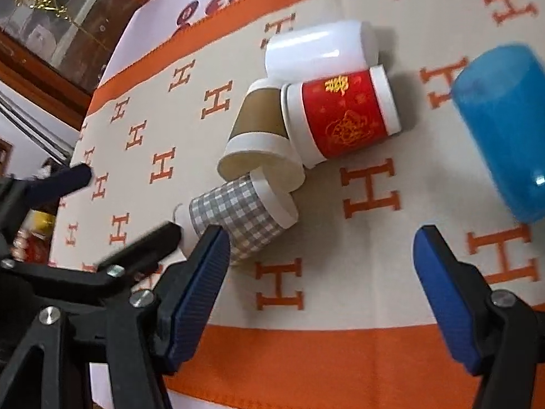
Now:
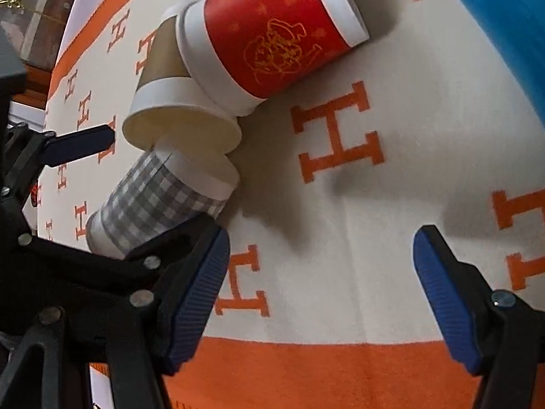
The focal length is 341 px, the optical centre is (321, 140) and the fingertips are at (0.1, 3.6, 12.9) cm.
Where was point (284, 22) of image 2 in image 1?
[355, 113]
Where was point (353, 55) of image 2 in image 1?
[389, 139]
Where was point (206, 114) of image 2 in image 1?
[289, 162]
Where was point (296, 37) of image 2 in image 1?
[360, 124]
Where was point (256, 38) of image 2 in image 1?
[336, 120]
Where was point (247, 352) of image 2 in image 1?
[276, 339]
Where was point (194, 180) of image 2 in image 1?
[272, 208]
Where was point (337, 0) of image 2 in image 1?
[388, 104]
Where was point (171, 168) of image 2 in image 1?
[260, 196]
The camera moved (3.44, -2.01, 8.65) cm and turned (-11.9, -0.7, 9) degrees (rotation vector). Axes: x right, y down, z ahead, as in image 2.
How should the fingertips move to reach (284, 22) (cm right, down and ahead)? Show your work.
Same point in image 1: (355, 113)
Lens distortion: small
With the camera's turn undone = (355, 113) rotated by (11.9, 0.7, -9) degrees = (350, 34)
Parallax in x = 350 − 284 = 66 px
Pixels from centre = 350 − 321 = 29 px
Depth = (focal length × move right − pixels from centre × move ahead) / parallax = (341 × 3.44 − 29 × 8.65) / 66 = (1173.04 − 250.85) / 66 = 922.19 / 66 = 14.0 cm
Right of the camera ≈ -1.6 cm
Down from the camera ≈ -5.1 cm
From the fingertips = (right, down, depth) − fingertips = (-1.6, -5.1, 14.0) − (0.1, 3.6, 12.9) = (-1.7, -8.7, 1.1) cm
Would the fingertips close on that exact spot? no
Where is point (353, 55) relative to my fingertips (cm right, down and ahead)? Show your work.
Same point in image 1: (389, 139)
Lens distortion: small
With the camera's turn undone = (389, 139) rotated by (11.9, 0.7, -9) degrees = (388, 56)
Parallax in x = 388 − 353 = 35 px
Pixels from centre = 388 − 321 = 67 px
Depth = (focal length × move right − pixels from centre × move ahead) / parallax = (341 × 3.44 − 67 × 8.65) / 35 = (1173.04 − 579.55) / 35 = 593.49 / 35 = 17.0 cm
Right of the camera = (x − centre x) × depth / focal length = (353 − 321) × 17.0 / 341 = 1.6 cm
Down from the camera = (y − centre y) × depth / focal length = (55 − 140) × 17.0 / 341 = -4.2 cm
From the fingertips = (right, down, depth) − fingertips = (1.6, -4.2, 17.0) − (0.1, 3.6, 12.9) = (1.5, -7.8, 4.1) cm
Would the fingertips close on that exact spot? no
